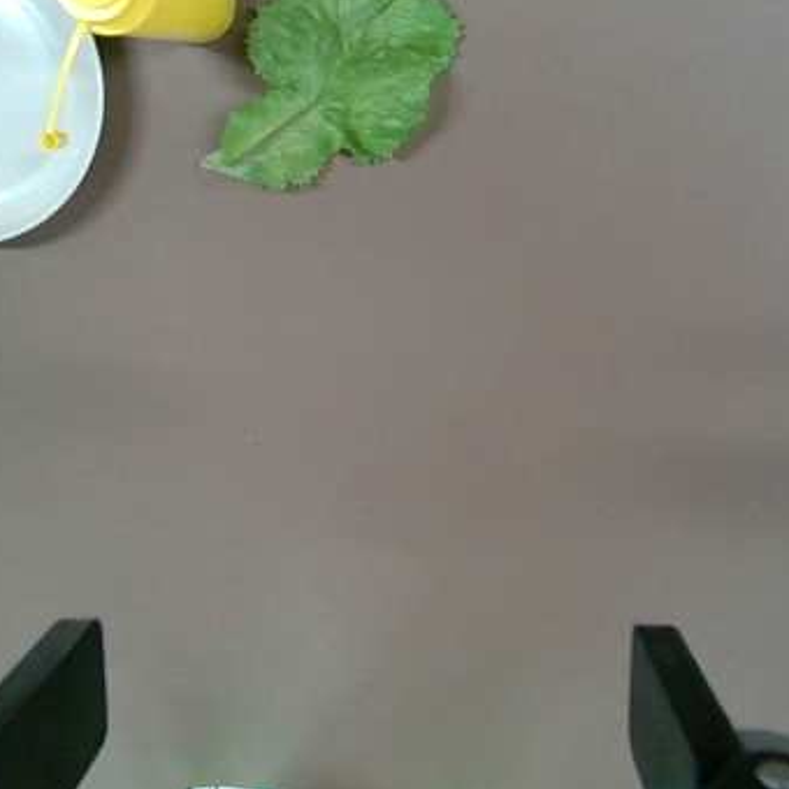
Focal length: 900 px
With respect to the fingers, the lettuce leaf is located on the left.
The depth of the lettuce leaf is 20.5 inches.
